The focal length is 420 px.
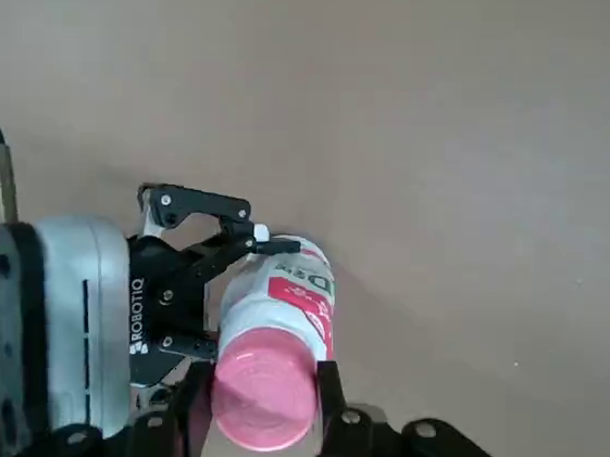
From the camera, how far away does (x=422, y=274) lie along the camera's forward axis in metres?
0.34

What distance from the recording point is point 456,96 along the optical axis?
1.084ft

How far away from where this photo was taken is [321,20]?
0.33m

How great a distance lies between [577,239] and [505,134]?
10.4 centimetres

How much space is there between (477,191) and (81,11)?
344 mm

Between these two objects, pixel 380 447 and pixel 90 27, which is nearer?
pixel 380 447

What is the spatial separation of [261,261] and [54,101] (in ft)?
0.76

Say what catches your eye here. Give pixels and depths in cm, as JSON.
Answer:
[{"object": "pink cap", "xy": [264, 390], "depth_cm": 14.5}]

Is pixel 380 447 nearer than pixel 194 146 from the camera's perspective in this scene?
Yes

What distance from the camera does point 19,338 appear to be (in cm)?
11.1

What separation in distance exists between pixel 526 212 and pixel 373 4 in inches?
7.95

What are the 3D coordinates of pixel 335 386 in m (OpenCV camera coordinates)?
(0.009, 0.048, 0.127)

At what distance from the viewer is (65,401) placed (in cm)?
11.9

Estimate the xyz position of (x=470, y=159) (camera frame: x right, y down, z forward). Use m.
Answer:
(0.130, -0.055, 0.335)

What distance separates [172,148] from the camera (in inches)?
13.16

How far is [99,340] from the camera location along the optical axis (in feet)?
0.41

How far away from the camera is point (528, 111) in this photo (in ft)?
1.09

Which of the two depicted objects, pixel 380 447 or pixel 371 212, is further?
pixel 371 212
